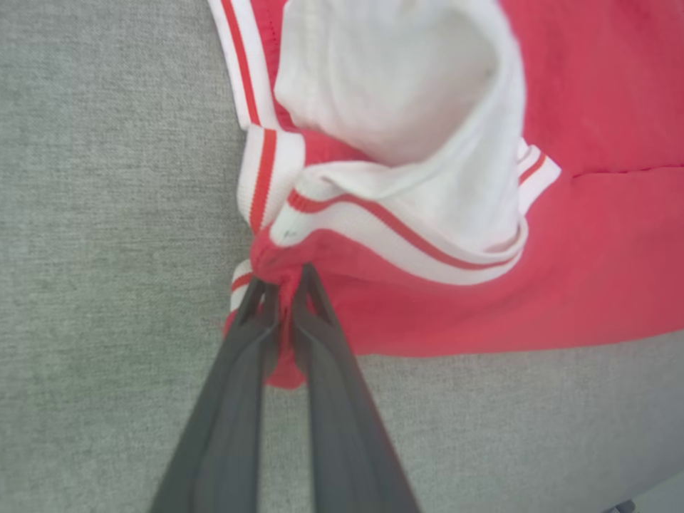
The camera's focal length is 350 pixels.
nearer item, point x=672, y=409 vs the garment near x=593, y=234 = garment near x=593, y=234
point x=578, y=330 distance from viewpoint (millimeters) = 197
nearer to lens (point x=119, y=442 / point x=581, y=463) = point x=119, y=442
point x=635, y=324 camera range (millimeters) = 215
